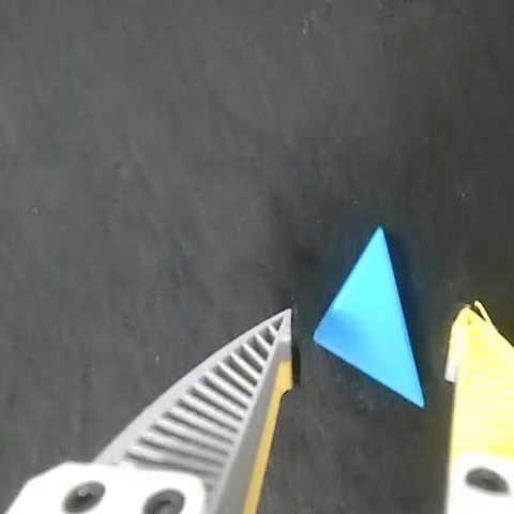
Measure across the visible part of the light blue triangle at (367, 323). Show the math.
Actual span ~ 2.5 cm
Endpoints: (312, 337), (404, 315)
Span in pixels = sqrt((404 - 312)**2 + (337 - 315)**2) = 95 px
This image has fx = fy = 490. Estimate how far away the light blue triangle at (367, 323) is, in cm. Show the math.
Depth = focal length * actual span / span in pixels = 490 * 2.5 / 95 = 12.9 cm
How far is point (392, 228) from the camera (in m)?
0.13
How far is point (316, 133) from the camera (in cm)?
12.9
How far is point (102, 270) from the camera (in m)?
0.14
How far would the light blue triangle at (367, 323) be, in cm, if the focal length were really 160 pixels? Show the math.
Depth = focal length * actual span / span in pixels = 160 * 2.5 / 95 = 4.2 cm
